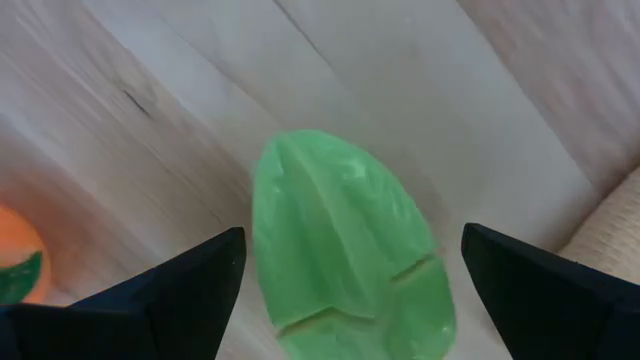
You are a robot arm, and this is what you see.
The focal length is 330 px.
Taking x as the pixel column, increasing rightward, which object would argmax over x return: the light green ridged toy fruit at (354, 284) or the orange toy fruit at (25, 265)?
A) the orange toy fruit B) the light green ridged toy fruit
B)
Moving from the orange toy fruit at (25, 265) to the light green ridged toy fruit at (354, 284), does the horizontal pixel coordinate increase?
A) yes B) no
A)
